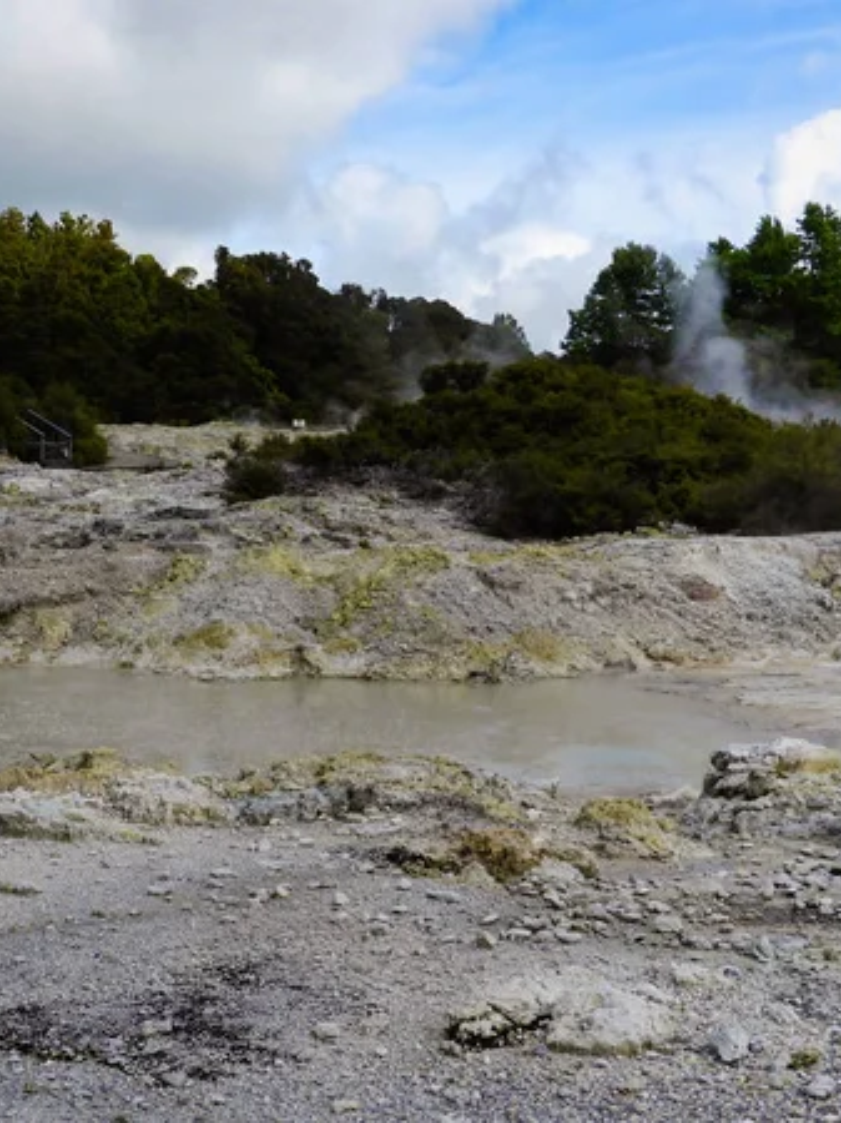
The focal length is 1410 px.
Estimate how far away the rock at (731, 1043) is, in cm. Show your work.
Opposite edges: (729, 1022), (729, 1065)
Real size ≈ 15.9 cm
Apparent size = 1065 - 1022 = 43 px
Distance from the camera = focal length * real size / apparent size = 1410 * 15.9 / 43 = 521.4 cm
